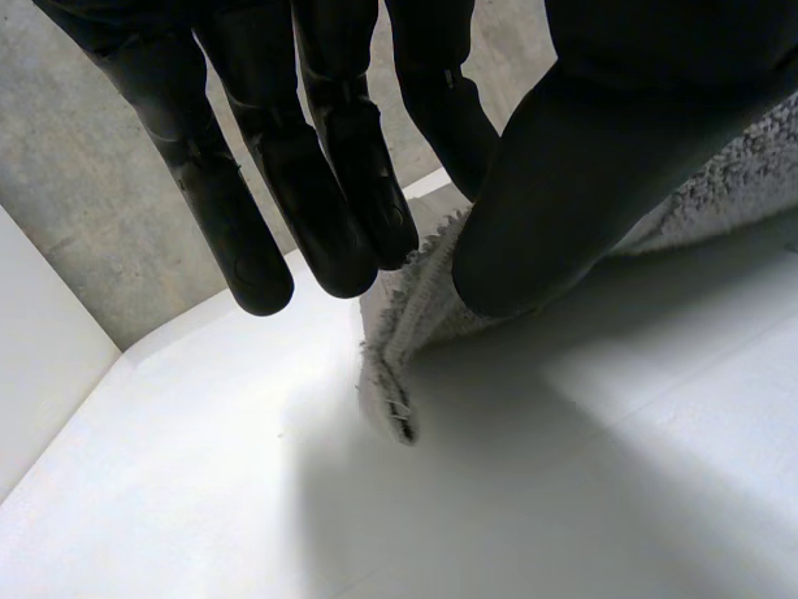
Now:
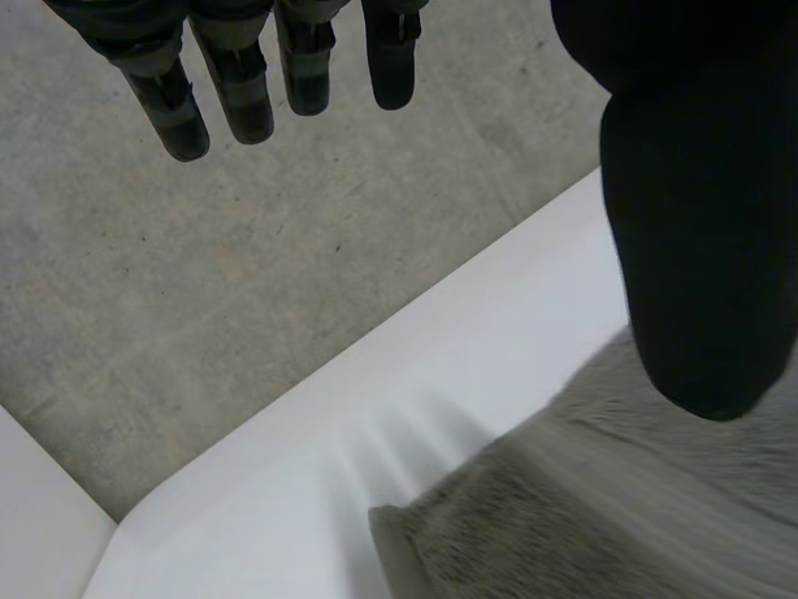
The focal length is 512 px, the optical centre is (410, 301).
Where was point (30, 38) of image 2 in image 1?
out of view
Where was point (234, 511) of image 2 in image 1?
[214, 334]
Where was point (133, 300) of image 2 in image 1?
[143, 158]
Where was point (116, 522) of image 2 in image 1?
[121, 351]
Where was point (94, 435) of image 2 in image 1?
[105, 276]
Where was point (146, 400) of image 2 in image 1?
[151, 251]
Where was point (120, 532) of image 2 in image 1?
[124, 357]
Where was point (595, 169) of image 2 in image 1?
hidden
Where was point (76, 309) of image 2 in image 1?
[92, 160]
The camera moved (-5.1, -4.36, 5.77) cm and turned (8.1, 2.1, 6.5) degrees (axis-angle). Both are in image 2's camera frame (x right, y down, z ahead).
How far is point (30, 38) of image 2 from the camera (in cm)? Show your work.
In image 1: out of view, so can't triangulate
Depth ≈ 47.0 cm
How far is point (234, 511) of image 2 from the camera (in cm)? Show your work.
In image 1: (214, 334)
Lens distortion: small
Corrected for the turn = (214, 334) rotated by (-8.1, -2.1, -6.5) degrees = (197, 433)
Parallax in y = 433 - 511 = -78 px
Pixels from centre = 433 - 301 = 132 px
Depth = (focal length * move down - pixels from centre * move ahead) / parallax = (512 * (-4.36) - 132 * 5.77) / (-78) = (-2232.32 - 761.64) / (-78) = -2993.96 / (-78) = 38.4 cm
